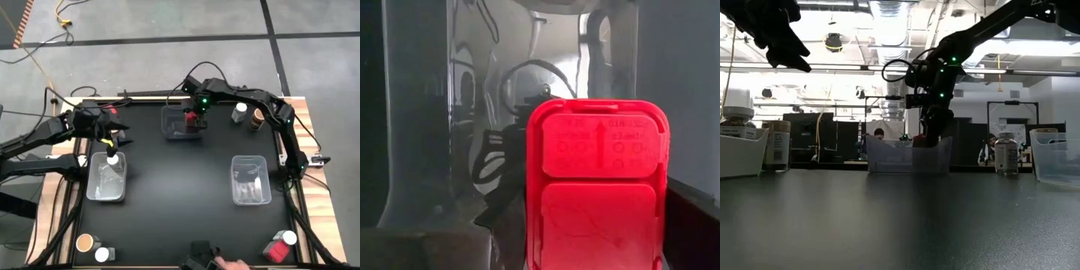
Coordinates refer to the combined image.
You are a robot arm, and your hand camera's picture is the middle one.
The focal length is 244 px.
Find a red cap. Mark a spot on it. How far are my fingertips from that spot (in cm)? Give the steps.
Where the fingertips would meet: pixel (590, 179), depth ≈ 10.9 cm
Red cap: pixel (596, 188), depth ≈ 7.3 cm
Forward = object depth - fingertip depth = 7.3 - 10.9 = -3.6 cm
Right of the fingertips ≈ -0.2 cm
Down from the fingertips ≈ -0.3 cm
Straight-line distance = sqrt(forward^2 + right^2 + down^2) = sqrt((-3.6)^2 + (-0.2)^2 + (-0.3)^2) = 3.6 cm
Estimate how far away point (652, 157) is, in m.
0.074
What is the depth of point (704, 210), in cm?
6.7
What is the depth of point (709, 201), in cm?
7.3
